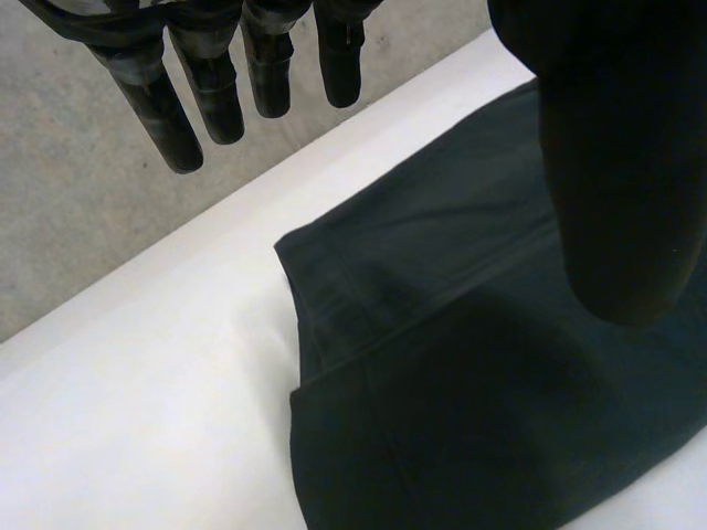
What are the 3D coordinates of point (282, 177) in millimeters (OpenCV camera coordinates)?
(-104, -132, 623)

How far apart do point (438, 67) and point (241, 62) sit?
1.062 ft

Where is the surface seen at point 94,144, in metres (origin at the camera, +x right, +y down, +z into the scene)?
(-0.348, -0.167, 0.576)

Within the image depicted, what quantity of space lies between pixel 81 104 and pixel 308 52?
32.4cm

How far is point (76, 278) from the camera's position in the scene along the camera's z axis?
616 millimetres

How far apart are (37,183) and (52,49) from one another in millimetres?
168

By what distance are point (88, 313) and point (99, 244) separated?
0.402ft

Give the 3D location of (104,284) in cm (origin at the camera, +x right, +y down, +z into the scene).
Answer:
(-34.6, 2.2, 59.6)

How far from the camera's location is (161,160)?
0.618m

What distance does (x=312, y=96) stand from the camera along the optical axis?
681mm

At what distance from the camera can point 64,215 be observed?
23.08 inches

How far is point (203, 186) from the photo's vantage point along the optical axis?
652mm

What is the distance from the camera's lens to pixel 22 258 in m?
0.581

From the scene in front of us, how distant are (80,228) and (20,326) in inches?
6.45

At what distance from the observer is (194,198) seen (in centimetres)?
65.2

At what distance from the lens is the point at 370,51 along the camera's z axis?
0.699m

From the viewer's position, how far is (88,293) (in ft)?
1.951

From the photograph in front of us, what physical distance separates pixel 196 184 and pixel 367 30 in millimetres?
364
